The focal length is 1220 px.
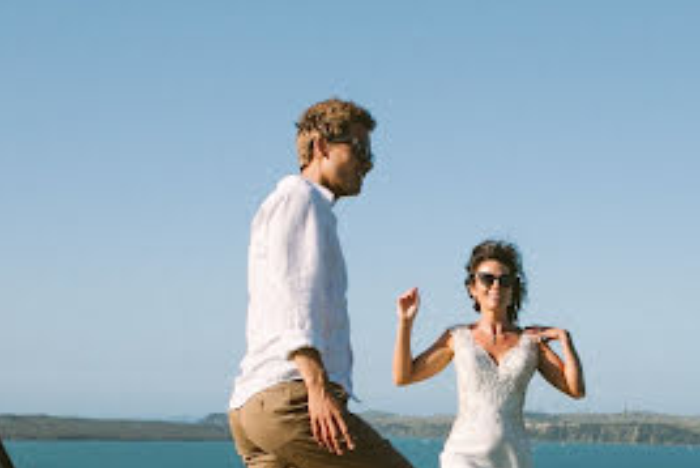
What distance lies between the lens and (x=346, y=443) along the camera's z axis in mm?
4274

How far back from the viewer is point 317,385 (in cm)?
425

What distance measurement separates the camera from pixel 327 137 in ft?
15.4

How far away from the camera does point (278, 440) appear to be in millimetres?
4354

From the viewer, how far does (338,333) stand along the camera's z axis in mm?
4427

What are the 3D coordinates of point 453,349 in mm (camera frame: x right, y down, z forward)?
(590, 660, 6934)

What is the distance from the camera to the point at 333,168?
4680 millimetres

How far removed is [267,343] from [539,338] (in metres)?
2.90

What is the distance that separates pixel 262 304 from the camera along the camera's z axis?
445 cm

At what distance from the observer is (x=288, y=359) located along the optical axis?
431 cm

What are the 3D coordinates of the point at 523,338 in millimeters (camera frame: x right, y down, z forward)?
(994, 601, 6946)

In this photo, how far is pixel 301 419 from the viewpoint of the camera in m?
4.32

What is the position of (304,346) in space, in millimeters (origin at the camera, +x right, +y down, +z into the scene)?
(-159, 395, 4254)

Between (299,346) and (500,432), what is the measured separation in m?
2.73
